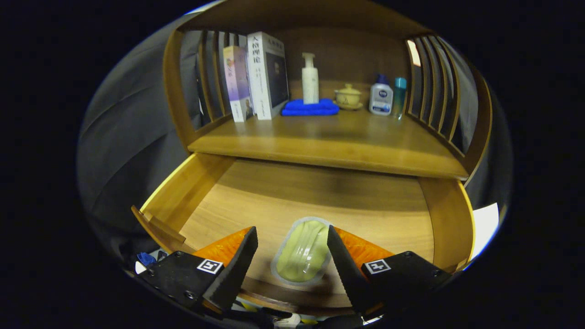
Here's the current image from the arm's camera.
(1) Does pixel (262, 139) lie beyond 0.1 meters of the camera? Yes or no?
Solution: yes
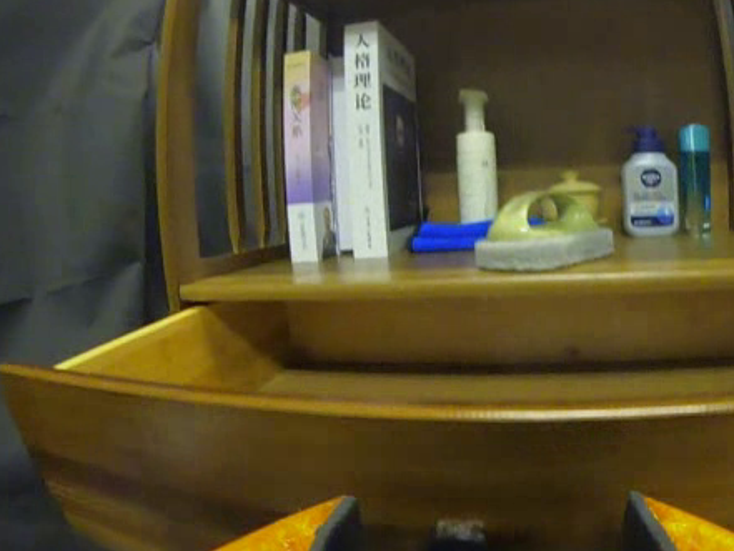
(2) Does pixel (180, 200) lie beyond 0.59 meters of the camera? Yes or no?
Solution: no
